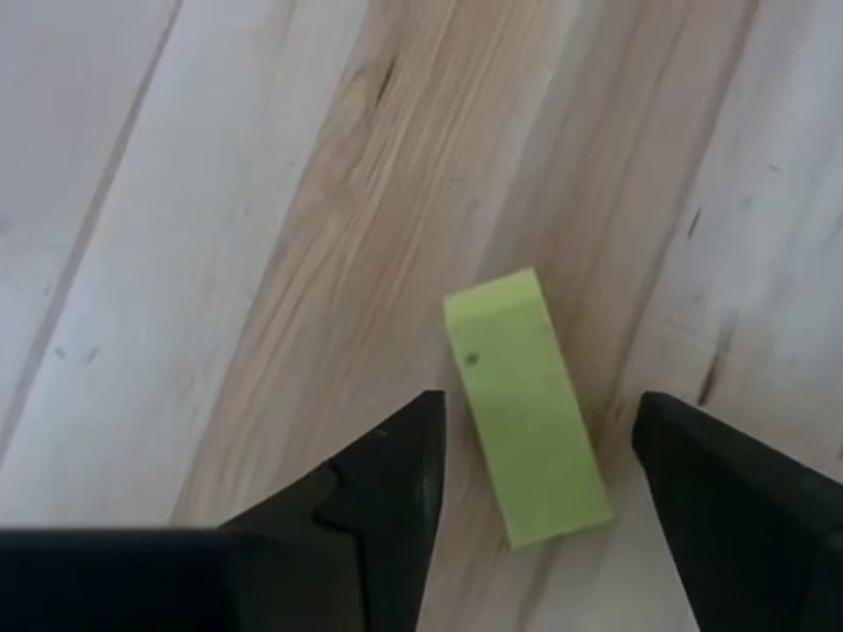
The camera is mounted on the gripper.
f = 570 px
Not the length, the width: how wide is the small yellow-green rectangular block? Approximately 18 mm.
Give me a length estimate for the small yellow-green rectangular block. Approximately 46 mm.
The small yellow-green rectangular block — depth? Approximately 100 mm.
